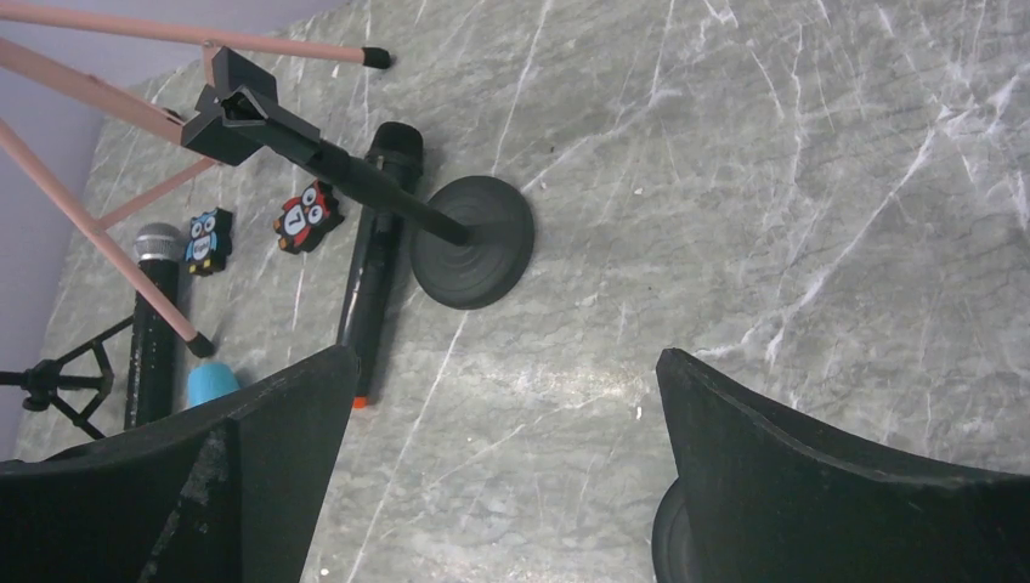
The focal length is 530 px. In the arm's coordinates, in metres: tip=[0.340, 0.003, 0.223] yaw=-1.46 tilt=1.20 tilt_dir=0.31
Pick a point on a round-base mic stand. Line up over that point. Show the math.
Round-base mic stand: at (471, 237)
Spot straight below the gripper: (673, 401)
Error right in the picture: about -0.141 m
Error up in the picture: about 0.128 m
Picture right, in the arm's axes = (cos(yaw), sin(yaw)) = (cos(-1.46), sin(-1.46)) = (0.111, -0.994)
Picture up, in the arm's axes = (-sin(yaw), cos(yaw)) = (0.994, 0.111)
Move = error right * picture right + error up * picture up = -0.141 * (0.111, -0.994) + 0.128 * (0.994, 0.111) = (0.112, 0.154) m
Goal = tip + move = (0.340, 0.003) + (0.112, 0.154) = (0.452, 0.157) m
Length of the move = sqrt(0.112^2 + 0.154^2) = 0.190 m
Lined up already (within 0.02 m)? 0.190 >= 0.02, so no
